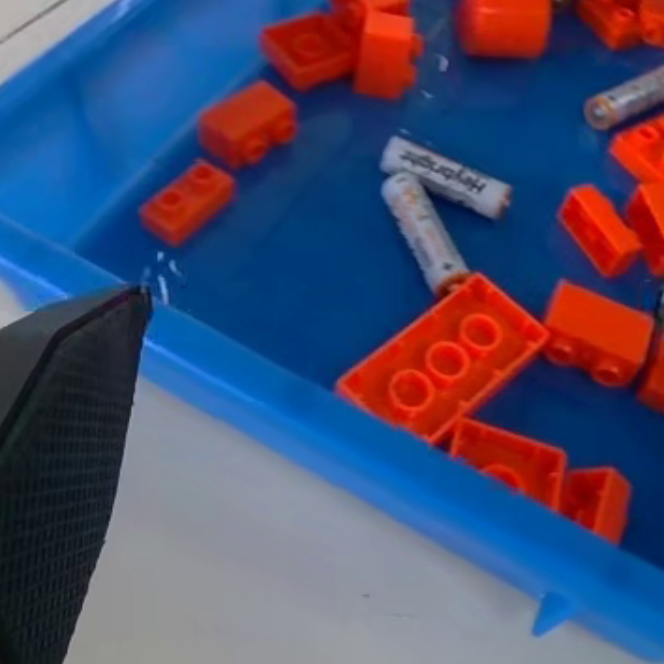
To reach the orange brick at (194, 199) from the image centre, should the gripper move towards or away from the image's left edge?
towards
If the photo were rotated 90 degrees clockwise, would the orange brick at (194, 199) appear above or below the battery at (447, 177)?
above
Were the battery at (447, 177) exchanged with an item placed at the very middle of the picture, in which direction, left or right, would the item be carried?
right
